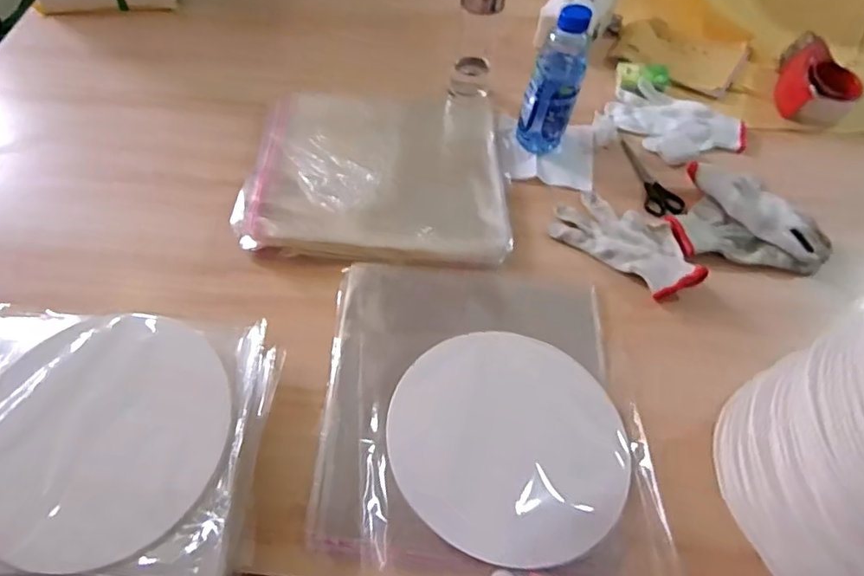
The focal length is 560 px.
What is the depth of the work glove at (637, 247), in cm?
71.2
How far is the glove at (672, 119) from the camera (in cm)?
84.1
